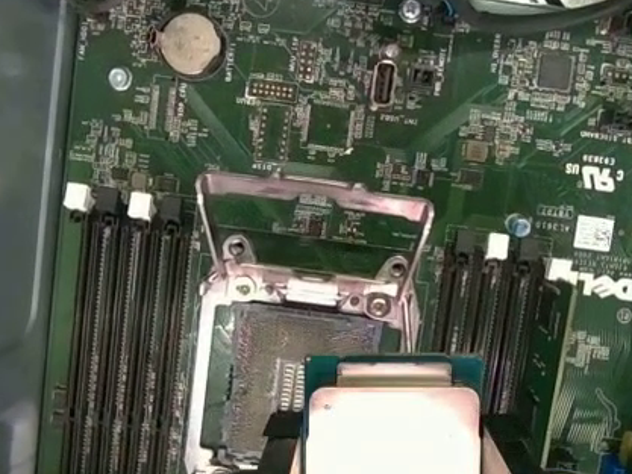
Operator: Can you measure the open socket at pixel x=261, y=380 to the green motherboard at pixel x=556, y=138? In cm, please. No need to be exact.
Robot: Approximately 13 centimetres
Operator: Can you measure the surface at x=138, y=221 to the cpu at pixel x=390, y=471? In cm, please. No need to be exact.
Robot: Approximately 11 centimetres
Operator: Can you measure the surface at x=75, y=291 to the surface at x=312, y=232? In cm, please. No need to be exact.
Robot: Approximately 9 centimetres
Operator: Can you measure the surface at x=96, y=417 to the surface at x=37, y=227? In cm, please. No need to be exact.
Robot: Approximately 7 centimetres
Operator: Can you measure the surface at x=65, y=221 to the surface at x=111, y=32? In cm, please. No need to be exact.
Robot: Approximately 7 centimetres
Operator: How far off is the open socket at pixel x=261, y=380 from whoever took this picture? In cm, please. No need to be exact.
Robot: Approximately 22 centimetres
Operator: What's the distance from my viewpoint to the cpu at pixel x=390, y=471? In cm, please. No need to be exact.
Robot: Approximately 14 centimetres
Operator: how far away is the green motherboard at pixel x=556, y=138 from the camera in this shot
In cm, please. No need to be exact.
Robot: Approximately 20 centimetres
